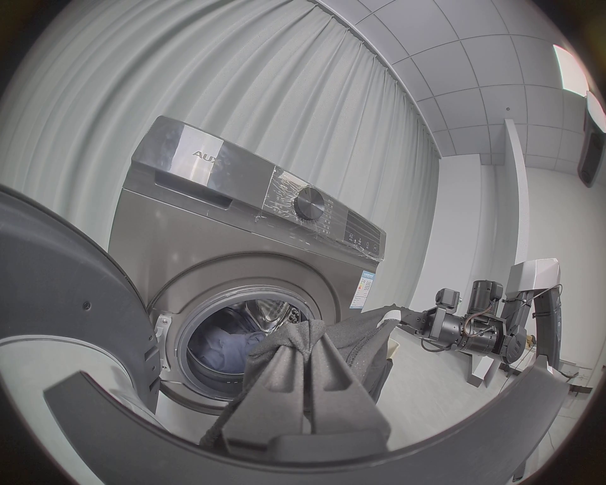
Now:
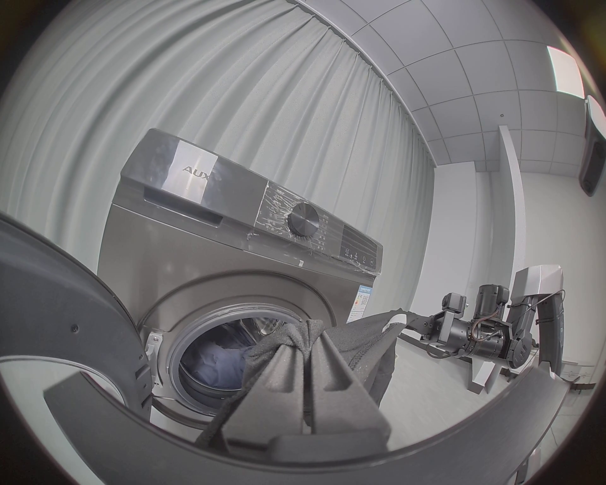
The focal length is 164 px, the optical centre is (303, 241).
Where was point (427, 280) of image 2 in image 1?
[430, 272]
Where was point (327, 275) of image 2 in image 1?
[331, 259]
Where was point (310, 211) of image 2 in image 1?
[316, 195]
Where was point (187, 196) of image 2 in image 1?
[196, 180]
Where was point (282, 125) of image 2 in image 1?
[286, 113]
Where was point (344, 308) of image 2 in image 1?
[348, 293]
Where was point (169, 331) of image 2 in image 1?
[177, 313]
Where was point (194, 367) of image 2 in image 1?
[200, 352]
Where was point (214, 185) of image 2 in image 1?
[223, 169]
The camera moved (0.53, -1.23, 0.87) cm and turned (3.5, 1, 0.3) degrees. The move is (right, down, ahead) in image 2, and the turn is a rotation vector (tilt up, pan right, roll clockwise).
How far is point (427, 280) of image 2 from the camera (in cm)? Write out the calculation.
Same point in image 1: (430, 272)
Lens distortion: too large to triangulate
Depth by eye ~ 203.8 cm
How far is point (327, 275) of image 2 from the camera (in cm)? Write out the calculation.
Same point in image 1: (331, 259)
Lens distortion: small
Without the rotation = (331, 259) rotated by (-3.5, -1, -0.3) degrees = (328, 269)
Shift in y = 269 - 275 = -6 px, too small to triangulate
Depth by eye ~ 34.6 cm
